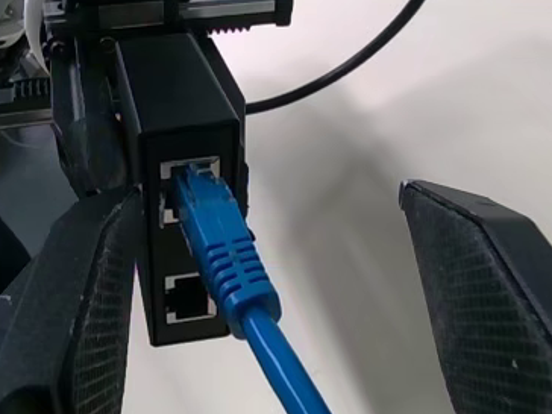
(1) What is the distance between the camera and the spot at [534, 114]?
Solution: The spot at [534, 114] sits about 10.0 inches away.
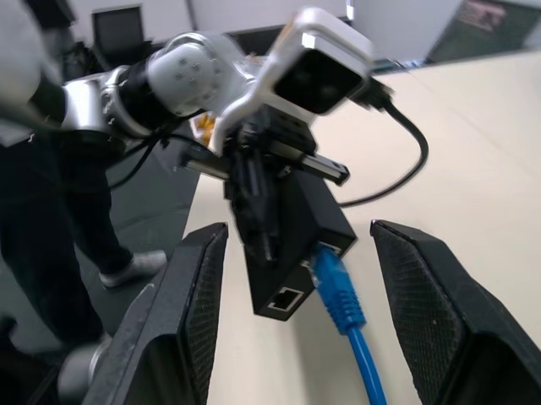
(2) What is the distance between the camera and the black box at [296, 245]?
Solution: The black box at [296, 245] sits about 5.6 inches away.
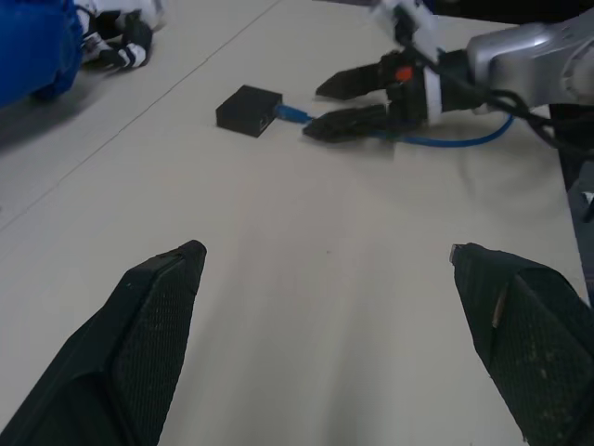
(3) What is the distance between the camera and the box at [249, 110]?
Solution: The box at [249, 110] sits about 13.4 inches away.
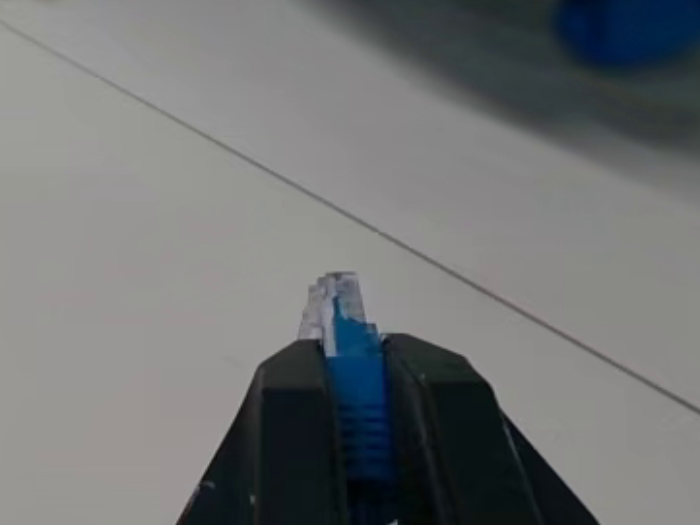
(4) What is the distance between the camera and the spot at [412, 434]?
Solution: The spot at [412, 434] sits about 2.9 inches away.
